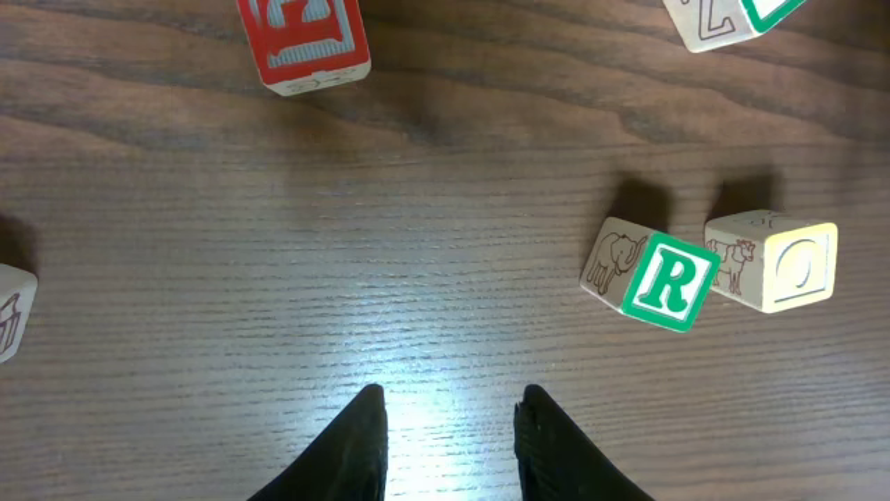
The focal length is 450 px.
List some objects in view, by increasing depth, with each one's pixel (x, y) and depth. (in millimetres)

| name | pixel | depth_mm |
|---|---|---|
| white wooden block | [18, 288] | 135 |
| white wooden block | [647, 274] | 149 |
| green letter block | [673, 279] | 152 |
| white wooden block | [771, 262] | 157 |

